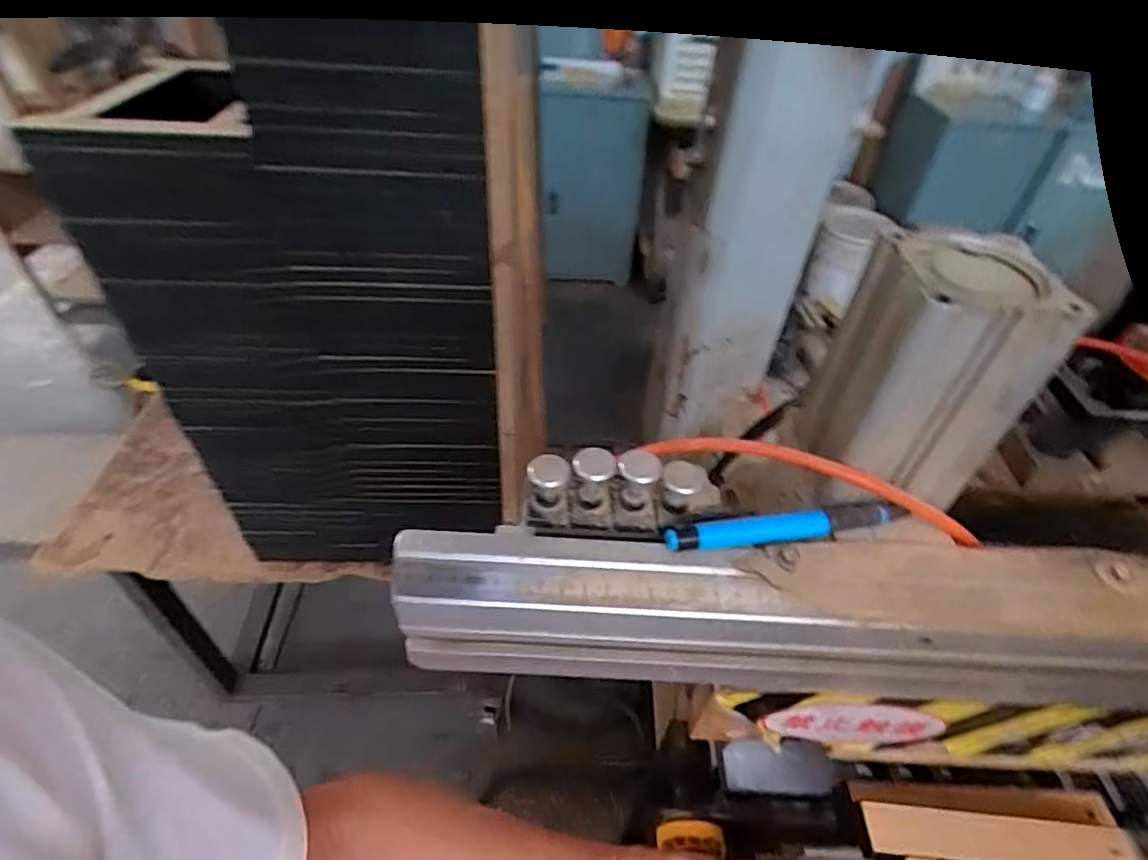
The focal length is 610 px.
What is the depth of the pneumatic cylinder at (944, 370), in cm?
28.5
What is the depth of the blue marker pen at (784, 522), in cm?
29.2
